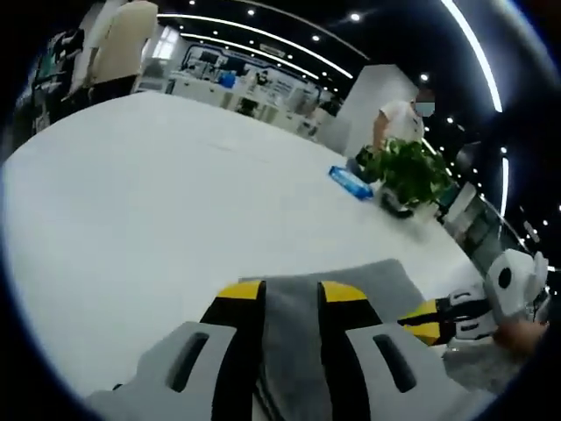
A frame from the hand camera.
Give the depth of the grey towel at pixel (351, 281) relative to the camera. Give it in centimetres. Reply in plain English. I'd say 25.8 cm.
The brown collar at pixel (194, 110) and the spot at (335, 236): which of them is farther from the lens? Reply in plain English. I'd need a view that shows the brown collar, and this one doesn't.
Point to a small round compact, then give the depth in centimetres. I can't answer that: there isn't a small round compact in the photo.
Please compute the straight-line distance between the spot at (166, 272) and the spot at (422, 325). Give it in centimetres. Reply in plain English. About 27.2 cm, straight-line.
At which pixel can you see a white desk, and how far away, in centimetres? (159, 202), 21.1 cm
